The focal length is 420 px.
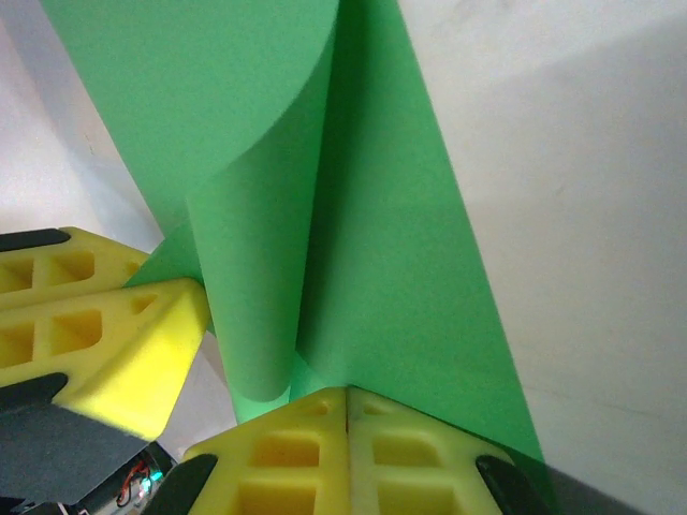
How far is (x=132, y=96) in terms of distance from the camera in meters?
0.105

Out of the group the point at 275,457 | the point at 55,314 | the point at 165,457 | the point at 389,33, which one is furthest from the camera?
the point at 165,457

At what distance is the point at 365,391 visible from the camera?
8.7 cm

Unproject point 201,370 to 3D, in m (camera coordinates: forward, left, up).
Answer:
(0.178, 0.059, -0.048)

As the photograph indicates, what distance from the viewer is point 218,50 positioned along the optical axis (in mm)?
71

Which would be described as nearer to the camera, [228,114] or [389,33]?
[389,33]

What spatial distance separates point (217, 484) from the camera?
0.187 feet

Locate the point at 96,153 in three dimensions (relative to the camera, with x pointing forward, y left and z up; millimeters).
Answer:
(148, 87, 37)

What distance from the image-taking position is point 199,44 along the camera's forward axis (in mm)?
75

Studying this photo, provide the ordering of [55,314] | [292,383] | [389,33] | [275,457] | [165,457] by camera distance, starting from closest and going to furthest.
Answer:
[389,33], [275,457], [55,314], [292,383], [165,457]

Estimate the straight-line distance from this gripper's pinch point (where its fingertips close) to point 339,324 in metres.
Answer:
0.023

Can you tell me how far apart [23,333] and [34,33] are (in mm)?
108

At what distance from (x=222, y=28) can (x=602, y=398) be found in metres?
0.077

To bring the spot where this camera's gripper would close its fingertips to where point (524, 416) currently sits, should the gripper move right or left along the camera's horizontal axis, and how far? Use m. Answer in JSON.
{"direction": "right", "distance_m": 0.025}

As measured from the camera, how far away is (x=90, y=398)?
0.085 metres

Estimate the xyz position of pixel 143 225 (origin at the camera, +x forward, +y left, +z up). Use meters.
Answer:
(0.150, 0.071, 0.011)

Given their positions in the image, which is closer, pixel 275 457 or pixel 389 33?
pixel 389 33

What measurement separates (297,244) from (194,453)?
37mm

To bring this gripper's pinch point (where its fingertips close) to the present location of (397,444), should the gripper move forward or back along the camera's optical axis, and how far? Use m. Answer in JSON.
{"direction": "back", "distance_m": 0.022}

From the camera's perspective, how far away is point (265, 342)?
87 mm

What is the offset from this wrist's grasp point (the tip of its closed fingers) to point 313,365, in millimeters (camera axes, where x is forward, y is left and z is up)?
(6, 8, 8)

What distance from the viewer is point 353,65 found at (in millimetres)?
55

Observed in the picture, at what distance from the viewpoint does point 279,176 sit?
5.9 centimetres

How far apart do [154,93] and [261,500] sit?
0.284ft

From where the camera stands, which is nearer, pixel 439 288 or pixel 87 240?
pixel 439 288

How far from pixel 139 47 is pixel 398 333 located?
0.271ft

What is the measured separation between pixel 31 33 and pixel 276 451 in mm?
159
